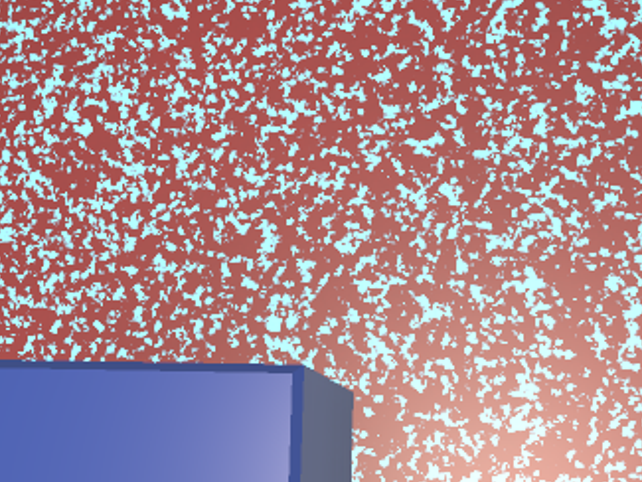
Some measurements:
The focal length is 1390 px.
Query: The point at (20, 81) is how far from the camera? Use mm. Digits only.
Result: 238
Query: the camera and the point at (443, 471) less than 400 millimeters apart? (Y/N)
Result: Y.
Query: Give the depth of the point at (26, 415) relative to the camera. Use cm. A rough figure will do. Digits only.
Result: 18
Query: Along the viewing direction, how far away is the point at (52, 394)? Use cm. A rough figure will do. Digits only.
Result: 18
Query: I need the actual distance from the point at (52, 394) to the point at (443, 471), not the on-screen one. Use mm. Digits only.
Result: 64
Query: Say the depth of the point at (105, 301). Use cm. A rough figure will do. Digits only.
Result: 23
